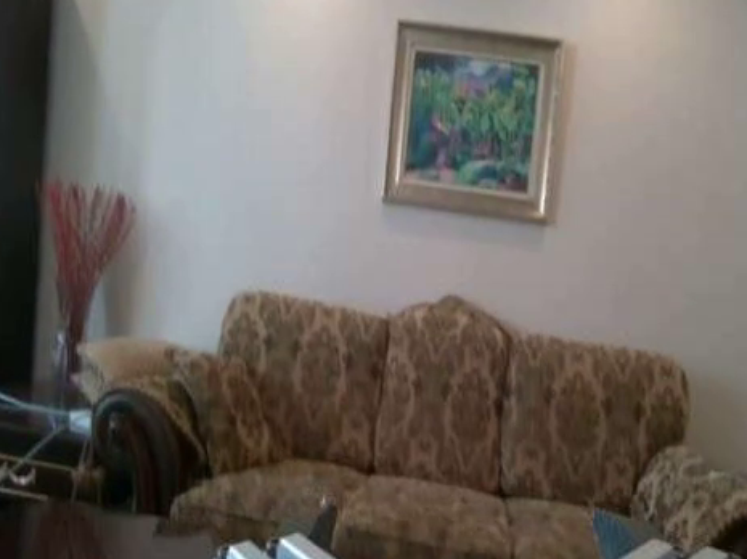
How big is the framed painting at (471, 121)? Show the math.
Actual size ≈ 78.4 cm
Edges: (391, 115), (554, 129)
Apparent size = sqrt((554 - 391)^2 + (129 - 115)^2) = 164 px
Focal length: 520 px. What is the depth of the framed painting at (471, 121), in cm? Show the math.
Depth = focal length * actual size / apparent size = 520 * 78.4 / 164 = 248.6 cm
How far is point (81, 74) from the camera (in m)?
2.696
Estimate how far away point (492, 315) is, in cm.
253.0
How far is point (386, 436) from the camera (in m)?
2.220
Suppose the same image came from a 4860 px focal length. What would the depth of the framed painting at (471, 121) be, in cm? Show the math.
Depth = focal length * actual size / apparent size = 4860 * 78.4 / 164 = 2323.3 cm
